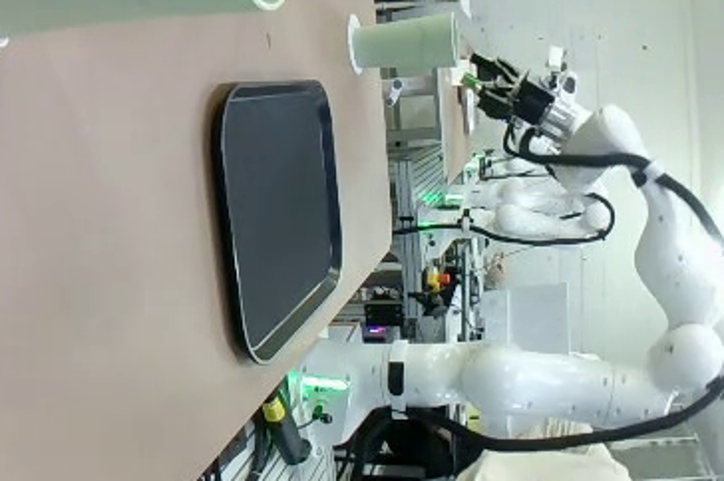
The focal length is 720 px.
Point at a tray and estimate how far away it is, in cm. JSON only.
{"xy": [279, 217], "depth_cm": 70.9}
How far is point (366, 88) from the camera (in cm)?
105.3
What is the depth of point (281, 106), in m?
0.715
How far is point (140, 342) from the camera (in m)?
0.478
